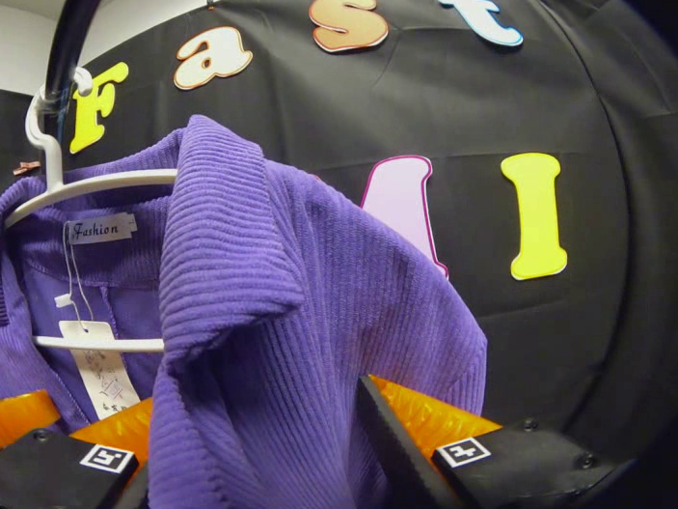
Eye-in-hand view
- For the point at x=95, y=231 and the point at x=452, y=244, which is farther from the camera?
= point at x=452, y=244
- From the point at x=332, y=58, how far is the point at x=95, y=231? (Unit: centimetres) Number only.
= 67.5
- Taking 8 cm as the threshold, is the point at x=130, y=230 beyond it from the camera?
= yes
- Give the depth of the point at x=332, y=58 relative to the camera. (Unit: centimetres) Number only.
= 57.2
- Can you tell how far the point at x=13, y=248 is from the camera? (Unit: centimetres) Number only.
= 10.9
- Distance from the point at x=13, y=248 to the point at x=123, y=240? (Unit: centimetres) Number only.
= 9.1
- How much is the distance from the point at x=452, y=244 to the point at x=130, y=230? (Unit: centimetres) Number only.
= 52.2
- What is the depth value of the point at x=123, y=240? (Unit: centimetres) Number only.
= 12.8
